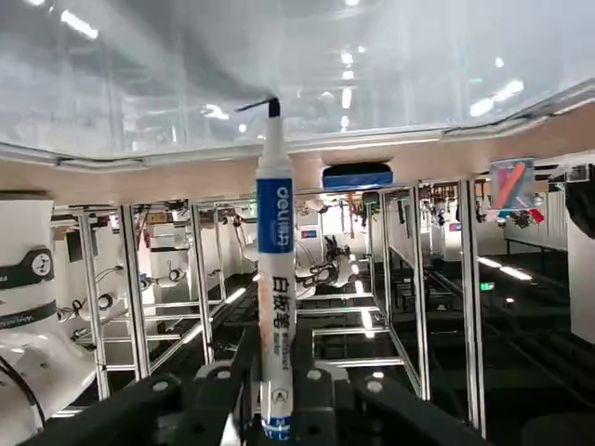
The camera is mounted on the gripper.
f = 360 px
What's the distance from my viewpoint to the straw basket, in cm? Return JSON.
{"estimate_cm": null}
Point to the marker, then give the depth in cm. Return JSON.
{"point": [276, 280], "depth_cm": 13.3}
